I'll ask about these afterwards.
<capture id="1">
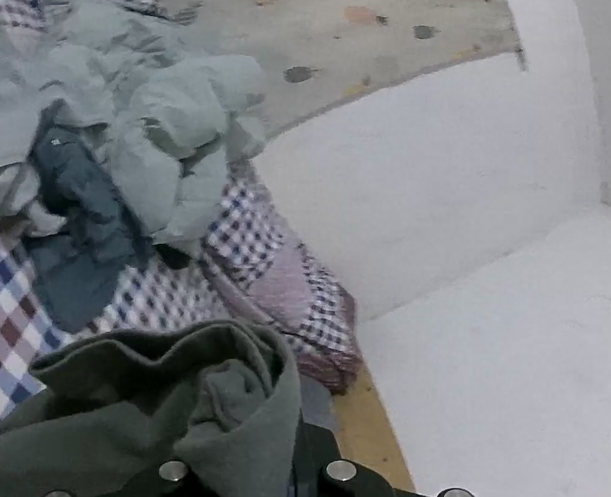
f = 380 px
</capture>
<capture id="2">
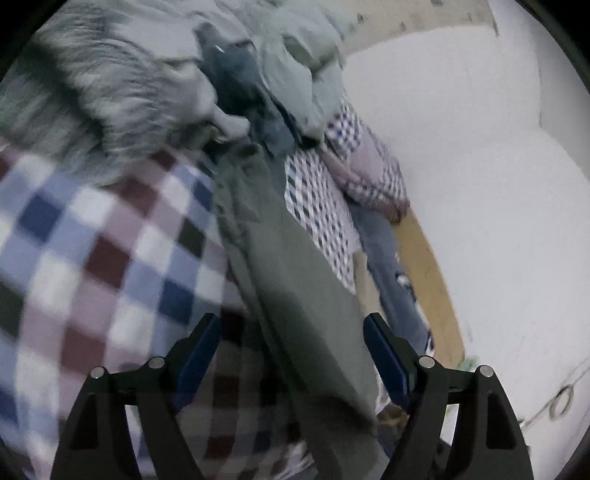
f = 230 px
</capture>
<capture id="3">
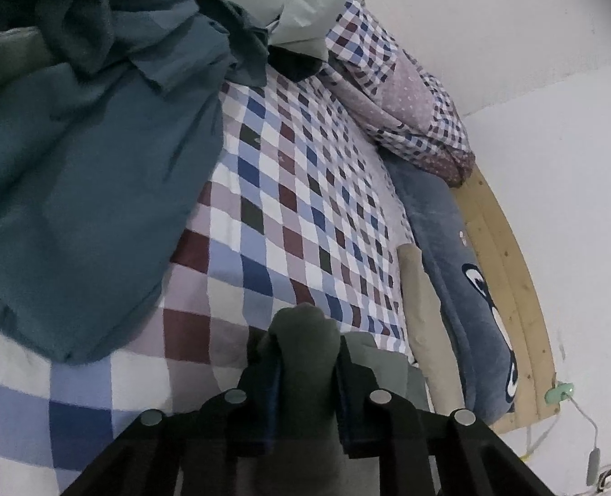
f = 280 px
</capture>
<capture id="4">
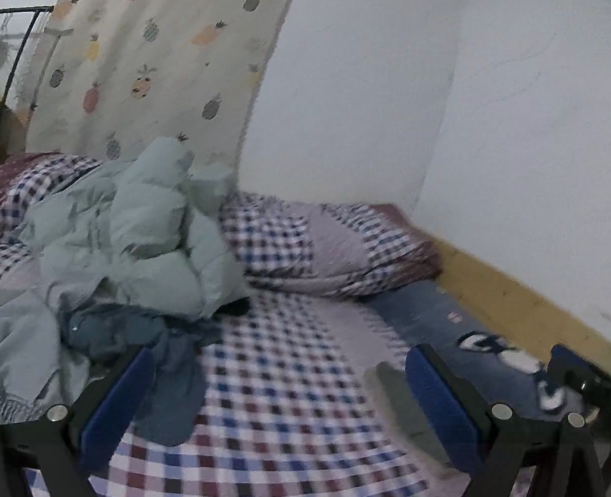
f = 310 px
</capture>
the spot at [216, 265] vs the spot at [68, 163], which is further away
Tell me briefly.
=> The spot at [68, 163], I'd say.
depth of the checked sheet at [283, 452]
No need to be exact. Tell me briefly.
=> It's 43 centimetres away.
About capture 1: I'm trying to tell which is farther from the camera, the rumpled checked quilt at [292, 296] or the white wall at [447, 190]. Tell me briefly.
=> It's the white wall.
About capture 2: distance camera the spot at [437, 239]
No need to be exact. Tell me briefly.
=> It's roughly 124 centimetres from the lens.
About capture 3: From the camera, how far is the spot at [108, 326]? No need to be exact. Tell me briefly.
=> That's 8 centimetres.
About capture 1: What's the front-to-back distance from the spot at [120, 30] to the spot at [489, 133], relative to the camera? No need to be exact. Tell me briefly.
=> Roughly 96 centimetres.
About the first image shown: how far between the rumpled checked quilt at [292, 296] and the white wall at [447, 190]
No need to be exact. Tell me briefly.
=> My estimate is 98 centimetres.
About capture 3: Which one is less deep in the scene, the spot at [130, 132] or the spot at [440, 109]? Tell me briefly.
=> Going with the spot at [130, 132].
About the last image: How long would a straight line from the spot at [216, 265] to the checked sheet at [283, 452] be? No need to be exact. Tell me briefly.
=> Somewhere around 44 centimetres.
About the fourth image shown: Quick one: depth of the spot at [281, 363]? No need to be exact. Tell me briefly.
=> About 69 centimetres.
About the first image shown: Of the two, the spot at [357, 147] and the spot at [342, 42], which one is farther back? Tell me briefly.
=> The spot at [357, 147], by depth.
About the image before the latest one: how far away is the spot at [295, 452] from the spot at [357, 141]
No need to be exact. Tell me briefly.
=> About 68 centimetres.
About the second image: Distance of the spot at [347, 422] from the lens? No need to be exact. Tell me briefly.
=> Close to 10 centimetres.
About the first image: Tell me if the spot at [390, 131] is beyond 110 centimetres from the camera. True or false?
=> True
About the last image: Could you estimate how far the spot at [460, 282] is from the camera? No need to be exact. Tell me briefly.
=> It's 127 centimetres away.
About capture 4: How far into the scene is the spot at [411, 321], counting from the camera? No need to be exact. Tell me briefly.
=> 112 centimetres, roughly.
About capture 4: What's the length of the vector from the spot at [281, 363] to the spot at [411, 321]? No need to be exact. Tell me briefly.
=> About 64 centimetres.
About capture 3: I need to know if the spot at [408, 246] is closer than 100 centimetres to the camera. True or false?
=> True
